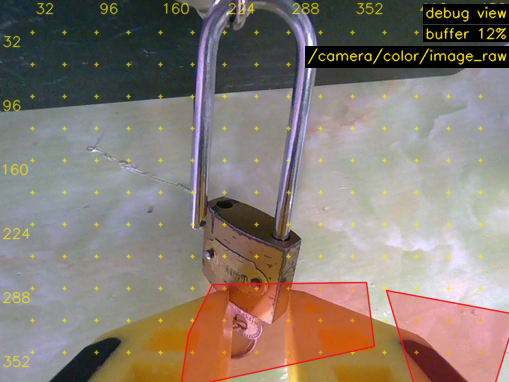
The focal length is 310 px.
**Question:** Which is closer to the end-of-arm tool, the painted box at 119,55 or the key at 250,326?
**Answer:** key

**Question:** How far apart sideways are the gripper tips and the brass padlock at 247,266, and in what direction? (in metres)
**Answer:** 0.003 to the left

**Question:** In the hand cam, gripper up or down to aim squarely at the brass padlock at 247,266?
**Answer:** up

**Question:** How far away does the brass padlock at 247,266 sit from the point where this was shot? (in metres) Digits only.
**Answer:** 0.084

